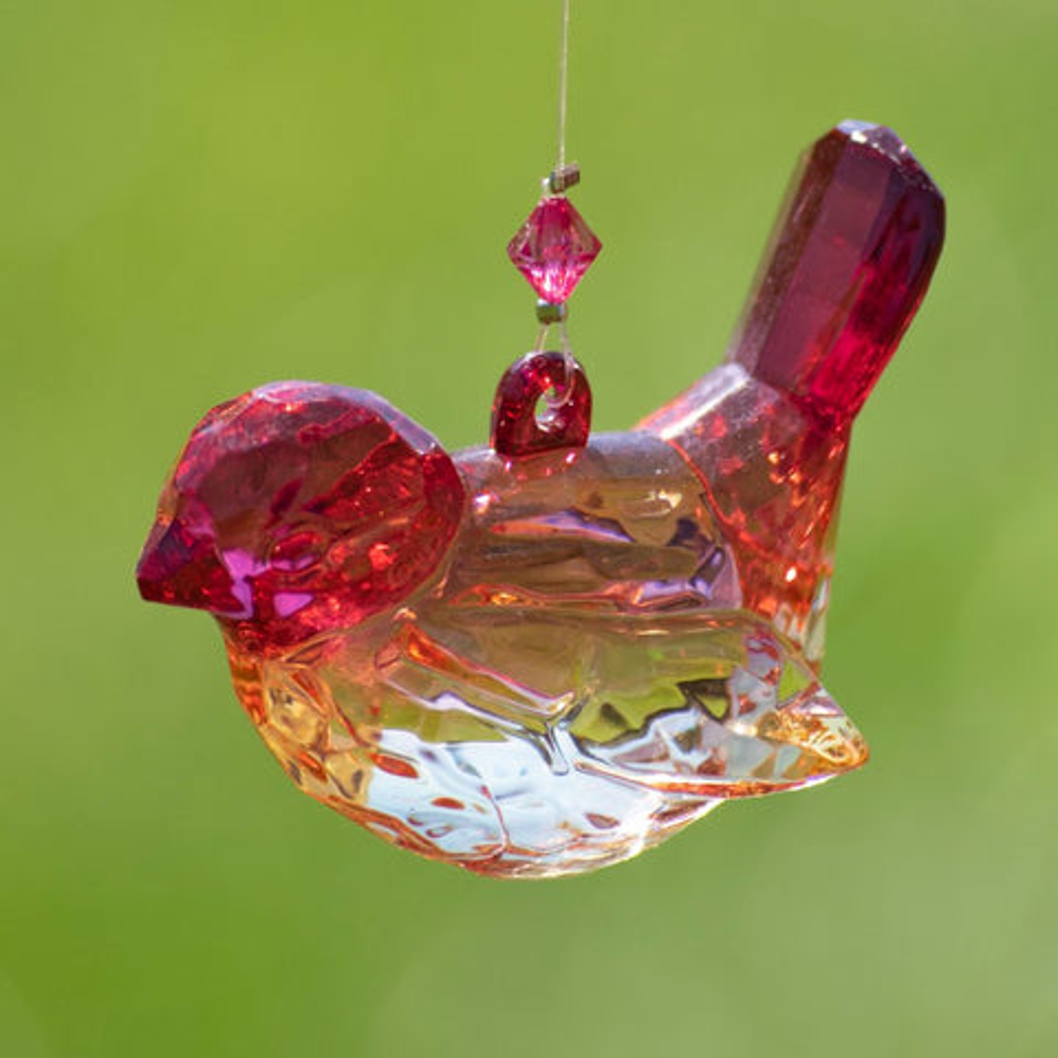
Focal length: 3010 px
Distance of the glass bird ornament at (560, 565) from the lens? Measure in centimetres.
around 30.2 centimetres
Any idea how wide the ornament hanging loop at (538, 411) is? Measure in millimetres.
around 11 millimetres
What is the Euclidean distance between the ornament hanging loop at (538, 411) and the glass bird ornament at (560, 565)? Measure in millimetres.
around 17 millimetres
